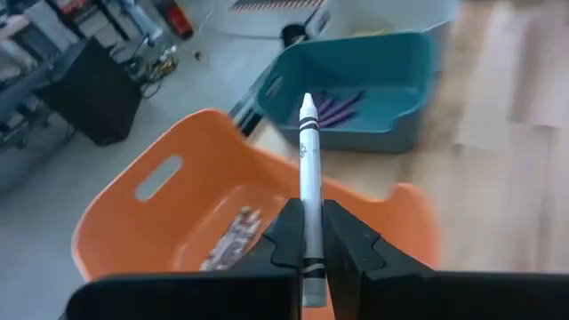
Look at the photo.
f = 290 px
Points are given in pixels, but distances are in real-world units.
The spot at (321, 80) and the spot at (137, 54) sit about 308.0 centimetres from each other.
From the viewpoint of this photo, the spot at (319, 195) is 10.7 centimetres away.
The photo places the spot at (506, 220) at a depth of 26.1 centimetres.
Comparing how far the spot at (321, 80) and the spot at (410, 195) are from the camera, the farther is the spot at (321, 80).
Subtracting the depth of the spot at (22, 120) from that of the spot at (137, 54) gives 43.5 centimetres.
Along the camera's viewing axis, the spot at (105, 135) is 212.2 centimetres out.
The distance separating the spot at (105, 135) and the spot at (319, 195) is roughly 244.2 centimetres.
The spot at (506, 220) and the spot at (410, 195) are 14.9 centimetres apart.
